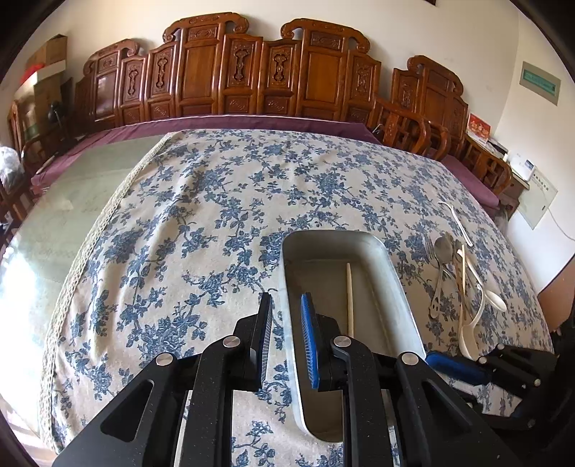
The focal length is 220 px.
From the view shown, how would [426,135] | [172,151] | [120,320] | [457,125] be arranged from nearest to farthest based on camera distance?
[120,320] < [172,151] < [426,135] < [457,125]

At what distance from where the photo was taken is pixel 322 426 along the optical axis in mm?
151

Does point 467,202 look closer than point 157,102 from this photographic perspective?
Yes

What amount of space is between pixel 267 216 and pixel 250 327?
0.832 feet

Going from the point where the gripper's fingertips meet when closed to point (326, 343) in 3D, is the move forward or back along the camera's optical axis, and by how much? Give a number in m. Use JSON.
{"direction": "back", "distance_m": 0.047}

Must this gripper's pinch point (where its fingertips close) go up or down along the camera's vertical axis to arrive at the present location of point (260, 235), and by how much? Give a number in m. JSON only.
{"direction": "up", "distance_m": 0.047}

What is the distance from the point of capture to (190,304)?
0.224 meters

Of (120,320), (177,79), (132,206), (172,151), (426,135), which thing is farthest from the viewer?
(177,79)

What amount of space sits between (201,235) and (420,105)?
154.7 centimetres

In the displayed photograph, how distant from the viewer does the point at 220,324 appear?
21.4 centimetres

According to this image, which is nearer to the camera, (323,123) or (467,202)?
(467,202)

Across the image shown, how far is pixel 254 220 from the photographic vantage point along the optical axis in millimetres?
324

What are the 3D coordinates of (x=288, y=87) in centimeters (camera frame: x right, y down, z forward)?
(0.4, -87.8, 100.6)

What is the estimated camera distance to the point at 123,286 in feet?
0.721

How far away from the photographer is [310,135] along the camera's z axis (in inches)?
23.53

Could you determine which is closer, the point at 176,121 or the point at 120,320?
the point at 120,320

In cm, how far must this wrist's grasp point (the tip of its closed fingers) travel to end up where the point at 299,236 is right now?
12.4

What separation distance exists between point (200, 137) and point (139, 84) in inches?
40.34

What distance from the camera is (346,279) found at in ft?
0.883

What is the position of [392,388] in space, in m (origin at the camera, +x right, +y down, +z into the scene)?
(0.039, 0.053, 0.062)

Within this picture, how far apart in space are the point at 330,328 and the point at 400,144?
3.465 feet

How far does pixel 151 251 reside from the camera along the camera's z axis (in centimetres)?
25.9

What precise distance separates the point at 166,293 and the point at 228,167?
0.291 meters

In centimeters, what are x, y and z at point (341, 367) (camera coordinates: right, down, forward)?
(2.0, 4.5, 7.1)

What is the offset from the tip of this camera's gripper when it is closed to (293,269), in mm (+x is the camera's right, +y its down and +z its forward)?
(7, -4, 140)

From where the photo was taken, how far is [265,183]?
395 millimetres

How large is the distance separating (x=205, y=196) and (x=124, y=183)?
0.211 meters
